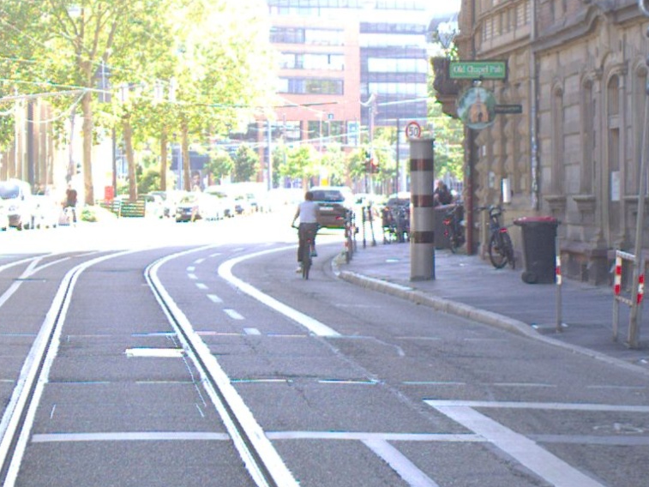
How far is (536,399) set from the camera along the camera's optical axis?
21673 mm

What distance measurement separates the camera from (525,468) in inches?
640

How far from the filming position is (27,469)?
16.1 m

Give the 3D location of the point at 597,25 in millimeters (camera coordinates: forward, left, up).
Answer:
(46262, -4277, 3389)

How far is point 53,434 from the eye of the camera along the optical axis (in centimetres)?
1838

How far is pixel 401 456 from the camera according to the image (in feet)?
55.7

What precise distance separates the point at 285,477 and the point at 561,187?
35958 mm

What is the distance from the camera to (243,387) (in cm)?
2273

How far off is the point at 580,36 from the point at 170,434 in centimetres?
3128

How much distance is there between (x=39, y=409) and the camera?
2025 centimetres

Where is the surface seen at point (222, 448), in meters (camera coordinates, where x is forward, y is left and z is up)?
(17.31, 0.60, -1.20)

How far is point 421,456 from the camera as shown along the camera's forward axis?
17.0 metres

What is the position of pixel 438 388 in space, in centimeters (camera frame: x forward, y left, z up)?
(2277, -88, -112)

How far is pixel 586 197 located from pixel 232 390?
1068 inches

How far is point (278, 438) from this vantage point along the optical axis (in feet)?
59.5

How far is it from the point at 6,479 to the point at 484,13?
51716 mm
